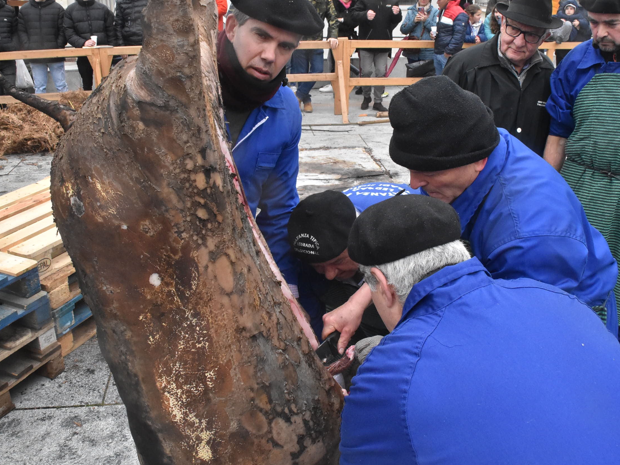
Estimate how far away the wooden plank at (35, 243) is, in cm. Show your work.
Endpoints: (9, 252), (57, 229)
True size ≈ 27.6 cm
Apparent size = sqrt((57 - 9)^2 + (252 - 229)^2) = 53 px
Focal length ≈ 570 px
Depth = focal length * true size / apparent size = 570 * 27.6 / 53 = 296.8 cm
